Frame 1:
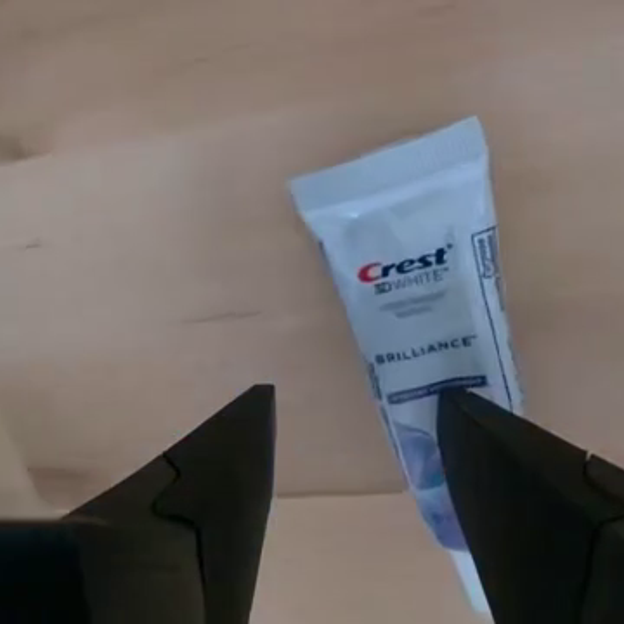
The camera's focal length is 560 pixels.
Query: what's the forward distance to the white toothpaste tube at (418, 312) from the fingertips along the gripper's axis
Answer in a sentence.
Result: For the fingertips to be even with the white toothpaste tube at (418, 312), the arm must advance 0.2 inches.
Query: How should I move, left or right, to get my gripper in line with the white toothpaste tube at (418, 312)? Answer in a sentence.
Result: The white toothpaste tube at (418, 312) lies to the gripper's right.
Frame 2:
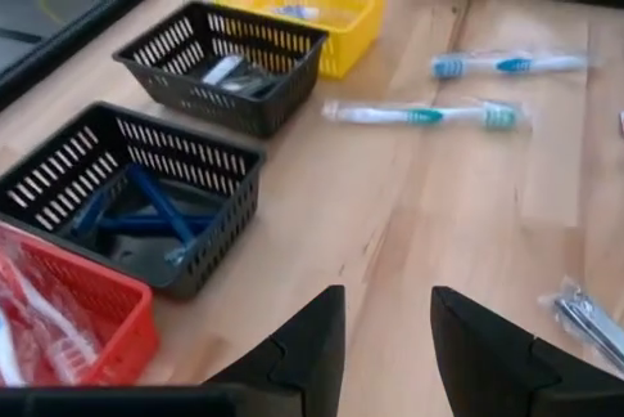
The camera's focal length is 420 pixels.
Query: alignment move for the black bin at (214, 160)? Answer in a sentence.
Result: The alignment correction needed for the black bin at (214, 160) in the gripper's own frame is 4.3 inches left and 0.2 inches up.
